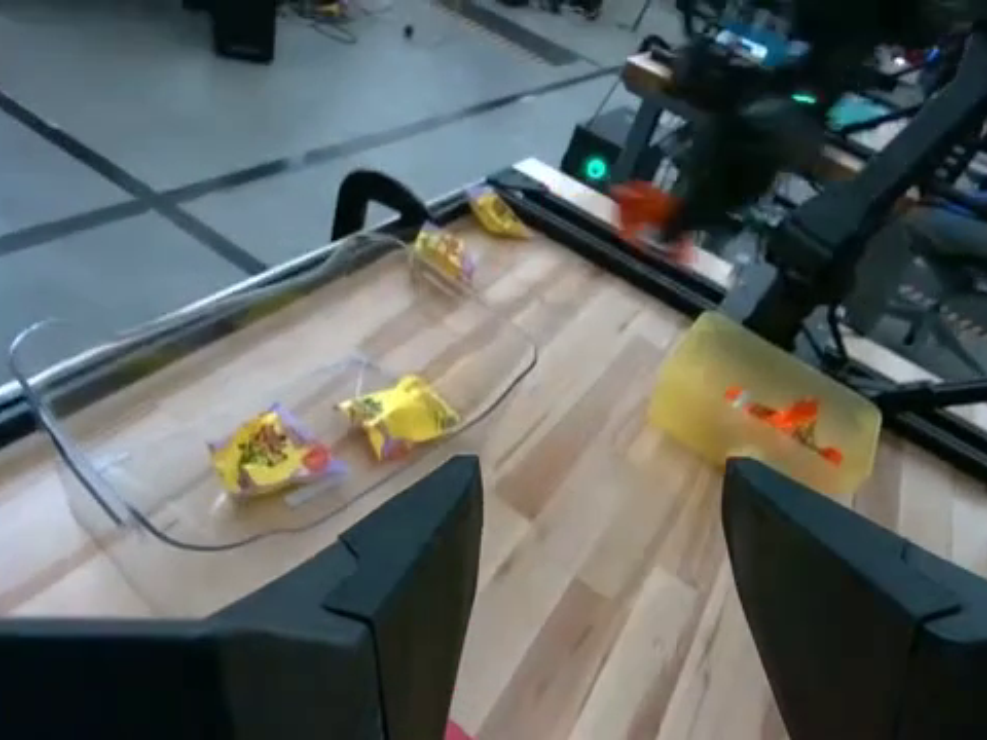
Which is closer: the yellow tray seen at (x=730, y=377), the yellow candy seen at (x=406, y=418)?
The yellow candy.
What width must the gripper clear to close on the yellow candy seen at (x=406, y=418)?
Approx. 61 millimetres.
